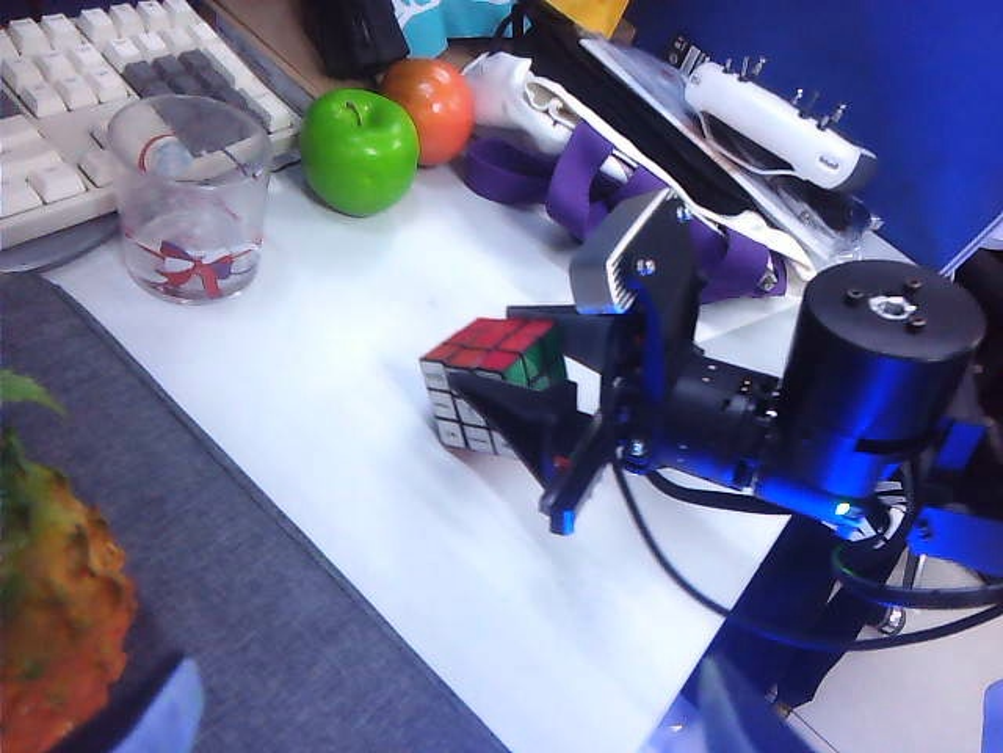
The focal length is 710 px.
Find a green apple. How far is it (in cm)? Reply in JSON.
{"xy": [361, 149], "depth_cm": 46.2}
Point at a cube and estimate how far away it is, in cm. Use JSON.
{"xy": [517, 352], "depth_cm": 36.7}
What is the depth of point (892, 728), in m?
1.27
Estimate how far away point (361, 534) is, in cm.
36.6
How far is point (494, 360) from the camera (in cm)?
36.8
